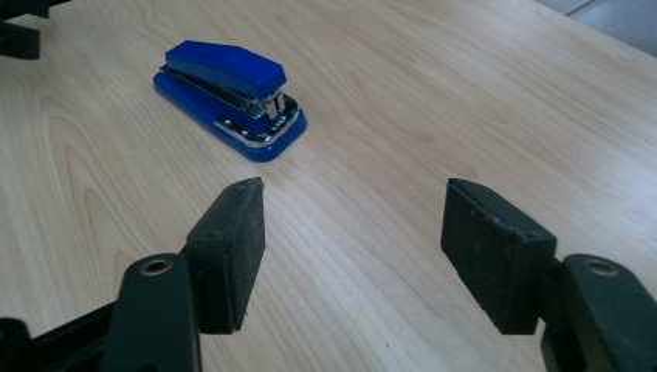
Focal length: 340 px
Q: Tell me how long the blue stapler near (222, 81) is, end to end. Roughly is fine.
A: 11 cm.
